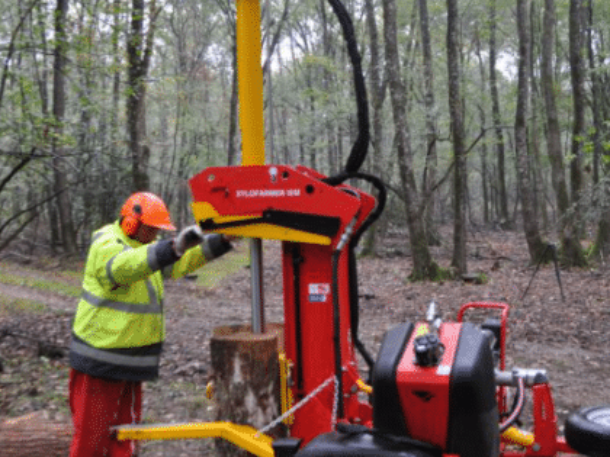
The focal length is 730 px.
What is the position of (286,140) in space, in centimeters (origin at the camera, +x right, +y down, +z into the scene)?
(-93, -481, 4034)

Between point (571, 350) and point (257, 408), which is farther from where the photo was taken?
point (571, 350)

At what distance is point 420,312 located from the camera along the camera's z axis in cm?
1265

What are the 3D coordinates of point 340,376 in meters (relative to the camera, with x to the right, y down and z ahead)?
(0.21, 0.87, 4.24)

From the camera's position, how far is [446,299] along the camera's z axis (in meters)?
13.9

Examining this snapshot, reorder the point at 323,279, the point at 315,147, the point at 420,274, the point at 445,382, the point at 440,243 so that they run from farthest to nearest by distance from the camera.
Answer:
the point at 315,147 > the point at 440,243 > the point at 420,274 > the point at 323,279 > the point at 445,382

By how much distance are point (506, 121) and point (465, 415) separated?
36658 mm

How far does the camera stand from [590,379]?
7848 millimetres

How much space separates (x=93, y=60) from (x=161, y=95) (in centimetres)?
1582

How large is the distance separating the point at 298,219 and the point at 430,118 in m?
17.6

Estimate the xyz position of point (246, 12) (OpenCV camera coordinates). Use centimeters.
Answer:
(-34, -127, 441)

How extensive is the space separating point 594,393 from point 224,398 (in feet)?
15.2

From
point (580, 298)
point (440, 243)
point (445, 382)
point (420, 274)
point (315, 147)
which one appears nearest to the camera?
point (445, 382)

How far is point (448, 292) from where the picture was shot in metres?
14.8

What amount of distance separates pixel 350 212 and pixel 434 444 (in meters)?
1.31

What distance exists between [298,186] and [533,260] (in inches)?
594

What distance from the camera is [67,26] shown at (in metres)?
10.1

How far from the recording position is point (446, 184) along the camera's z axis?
1988 inches

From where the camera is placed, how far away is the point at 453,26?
1750 cm

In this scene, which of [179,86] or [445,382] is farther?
[179,86]

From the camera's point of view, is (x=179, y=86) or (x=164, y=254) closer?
(x=164, y=254)

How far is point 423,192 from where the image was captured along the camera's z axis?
2136cm

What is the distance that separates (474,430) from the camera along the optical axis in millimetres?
3551
